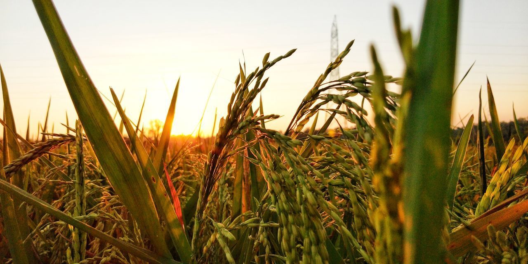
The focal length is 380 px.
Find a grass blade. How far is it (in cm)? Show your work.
Location: (482, 148)
Edges: (480, 88), (482, 194)
Apparent span = sqrt((482 - 480)**2 + (194 - 88)**2) = 106 px
Physical span ~ 16.0 cm
Distance = focal length * physical span / apparent span = 380 * 16.0 / 106 = 57.4 cm
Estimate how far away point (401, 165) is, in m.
0.217
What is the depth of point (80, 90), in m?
0.422
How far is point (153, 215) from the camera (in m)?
0.437
